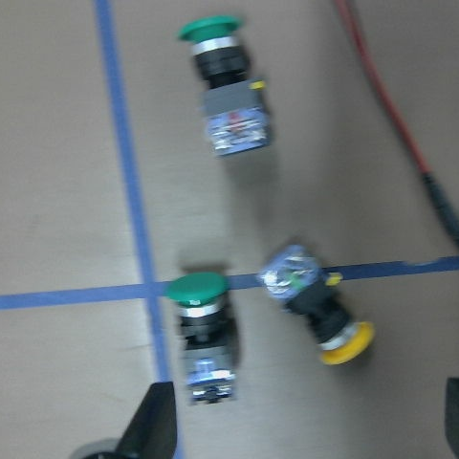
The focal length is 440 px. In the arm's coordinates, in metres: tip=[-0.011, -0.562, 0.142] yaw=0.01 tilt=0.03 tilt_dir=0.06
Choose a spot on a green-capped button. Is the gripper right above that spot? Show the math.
Green-capped button: at (196, 289)
Going straight down, the gripper lands at: (287, 302)
Offset right in the picture ≈ -0.056 m
Offset up in the picture ≈ 0.012 m
Picture right, in the arm's axes = (cos(yaw), sin(yaw)) = (cos(0.01), sin(0.01)) = (1.000, 0.010)
Picture up, in the arm's axes = (-sin(yaw), cos(yaw)) = (-0.010, 1.000)
Move = offset right × picture right + offset up × picture up = -0.056 × (1.000, 0.010) + 0.012 × (-0.010, 1.000) = (-0.056, 0.011) m
Goal = tip + move = (-0.011, -0.562) + (-0.056, 0.011) = (-0.067, -0.551) m
Length of the move = √((-0.056)² + 0.011²) = 0.057 m
Lined up (within 0.02 m)? 0.057 ≥ 0.02, so no
